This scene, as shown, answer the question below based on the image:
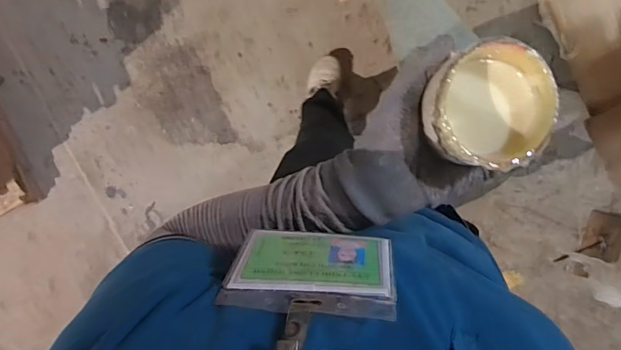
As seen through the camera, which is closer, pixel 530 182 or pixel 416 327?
pixel 416 327

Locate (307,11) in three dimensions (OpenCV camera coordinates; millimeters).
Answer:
(-7, -505, 1389)

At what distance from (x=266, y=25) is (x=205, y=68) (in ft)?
0.784

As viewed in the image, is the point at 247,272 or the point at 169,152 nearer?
the point at 247,272

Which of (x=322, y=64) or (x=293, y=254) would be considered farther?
(x=322, y=64)

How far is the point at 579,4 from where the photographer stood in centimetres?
60.3

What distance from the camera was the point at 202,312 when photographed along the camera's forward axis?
0.784 feet

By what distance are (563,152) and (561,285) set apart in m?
0.430

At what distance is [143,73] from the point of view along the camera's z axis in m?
1.506

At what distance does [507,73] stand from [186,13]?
136.8cm

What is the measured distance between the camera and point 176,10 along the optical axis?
147.9 cm

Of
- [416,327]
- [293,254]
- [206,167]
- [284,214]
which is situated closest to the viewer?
[416,327]

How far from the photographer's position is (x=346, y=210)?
32.5 centimetres

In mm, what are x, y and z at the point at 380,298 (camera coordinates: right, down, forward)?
(40, 70, 243)

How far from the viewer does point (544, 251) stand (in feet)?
4.465

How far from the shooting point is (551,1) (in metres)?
0.612

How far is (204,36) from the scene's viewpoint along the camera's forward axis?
4.797 feet

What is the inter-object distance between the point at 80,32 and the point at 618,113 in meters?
1.581

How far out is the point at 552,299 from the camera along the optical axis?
1.353 m

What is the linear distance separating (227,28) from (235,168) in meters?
0.446

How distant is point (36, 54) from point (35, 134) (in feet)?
0.877

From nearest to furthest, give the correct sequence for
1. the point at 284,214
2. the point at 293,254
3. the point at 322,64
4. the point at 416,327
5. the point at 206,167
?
the point at 416,327 < the point at 293,254 < the point at 284,214 < the point at 322,64 < the point at 206,167

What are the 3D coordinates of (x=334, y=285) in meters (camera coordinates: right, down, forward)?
(0.014, 0.065, 0.254)
